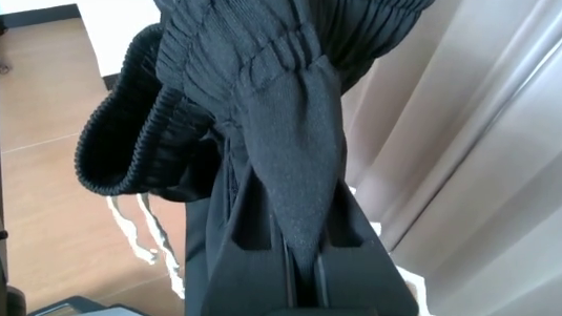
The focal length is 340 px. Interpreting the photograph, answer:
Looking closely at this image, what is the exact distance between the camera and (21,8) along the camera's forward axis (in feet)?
6.031

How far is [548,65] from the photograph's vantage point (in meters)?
0.631

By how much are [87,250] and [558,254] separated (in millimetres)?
1388

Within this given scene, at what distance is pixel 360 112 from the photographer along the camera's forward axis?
3.998 ft

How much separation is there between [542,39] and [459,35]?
19.1 centimetres

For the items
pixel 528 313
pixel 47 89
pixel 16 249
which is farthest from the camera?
pixel 47 89

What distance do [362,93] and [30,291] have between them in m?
1.297

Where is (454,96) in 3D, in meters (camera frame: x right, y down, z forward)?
(0.449, -0.161, 0.899)

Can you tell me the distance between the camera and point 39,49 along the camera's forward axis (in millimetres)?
1854

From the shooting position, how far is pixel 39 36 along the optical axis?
1931 mm

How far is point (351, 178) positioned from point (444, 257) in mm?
455

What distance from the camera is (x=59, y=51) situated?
1866mm

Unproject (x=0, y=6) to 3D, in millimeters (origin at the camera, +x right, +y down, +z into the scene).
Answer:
(-1580, -855, 1783)

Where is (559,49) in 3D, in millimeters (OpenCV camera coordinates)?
(486, -190, 613)

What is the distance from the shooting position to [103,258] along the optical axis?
3.862 ft

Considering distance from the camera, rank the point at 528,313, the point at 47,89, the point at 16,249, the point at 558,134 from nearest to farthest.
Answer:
1. the point at 558,134
2. the point at 528,313
3. the point at 16,249
4. the point at 47,89

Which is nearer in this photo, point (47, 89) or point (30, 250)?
point (30, 250)

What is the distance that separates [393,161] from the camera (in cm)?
114.8

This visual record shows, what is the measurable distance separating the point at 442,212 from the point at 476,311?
347 millimetres

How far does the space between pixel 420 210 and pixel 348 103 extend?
0.452 m

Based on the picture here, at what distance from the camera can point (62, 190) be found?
1.316m

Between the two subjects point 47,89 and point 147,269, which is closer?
point 147,269
